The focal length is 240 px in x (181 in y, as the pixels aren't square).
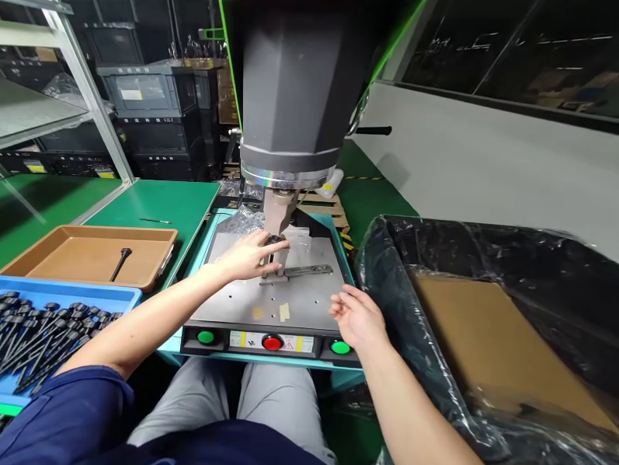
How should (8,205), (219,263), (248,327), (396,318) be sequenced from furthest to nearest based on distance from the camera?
(8,205), (396,318), (248,327), (219,263)

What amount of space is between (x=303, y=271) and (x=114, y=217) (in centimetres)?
71.9

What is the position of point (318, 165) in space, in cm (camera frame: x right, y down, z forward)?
(1.0, -11.6, 32.6)

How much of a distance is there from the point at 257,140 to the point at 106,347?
1.273ft

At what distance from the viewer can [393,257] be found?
696 millimetres

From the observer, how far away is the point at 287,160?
11.91 inches

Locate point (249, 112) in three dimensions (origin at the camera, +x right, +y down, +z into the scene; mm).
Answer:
(-69, -190, 272)

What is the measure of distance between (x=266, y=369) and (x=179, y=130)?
1471 mm

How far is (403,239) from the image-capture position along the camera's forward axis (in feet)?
2.864

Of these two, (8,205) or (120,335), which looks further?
(8,205)

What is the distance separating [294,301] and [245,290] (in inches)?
4.72

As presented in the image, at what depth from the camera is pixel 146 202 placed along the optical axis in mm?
898

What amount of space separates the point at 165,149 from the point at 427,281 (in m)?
1.538

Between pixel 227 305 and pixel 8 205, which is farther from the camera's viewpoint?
pixel 8 205

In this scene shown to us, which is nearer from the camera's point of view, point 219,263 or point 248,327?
point 219,263

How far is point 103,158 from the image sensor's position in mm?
1226

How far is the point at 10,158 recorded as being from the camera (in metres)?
1.077

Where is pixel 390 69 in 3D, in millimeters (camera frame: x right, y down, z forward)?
(974, -2686, 3236)

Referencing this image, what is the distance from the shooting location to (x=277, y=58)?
215 mm

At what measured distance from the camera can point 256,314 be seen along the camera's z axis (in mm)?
546

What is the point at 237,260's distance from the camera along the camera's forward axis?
41.2cm

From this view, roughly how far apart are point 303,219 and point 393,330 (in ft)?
1.533

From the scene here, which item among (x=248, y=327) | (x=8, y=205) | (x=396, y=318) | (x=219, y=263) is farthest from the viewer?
(x=8, y=205)
